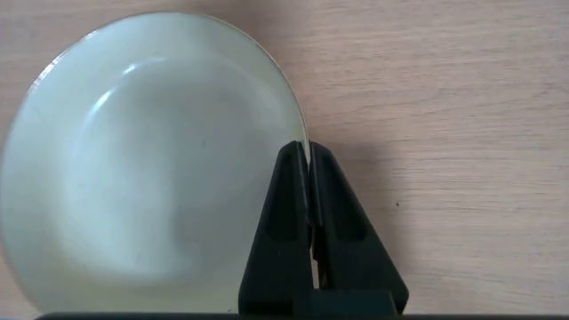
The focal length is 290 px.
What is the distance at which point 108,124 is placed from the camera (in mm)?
167

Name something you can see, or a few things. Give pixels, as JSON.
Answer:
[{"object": "small pale shallow round dish", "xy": [152, 160]}]
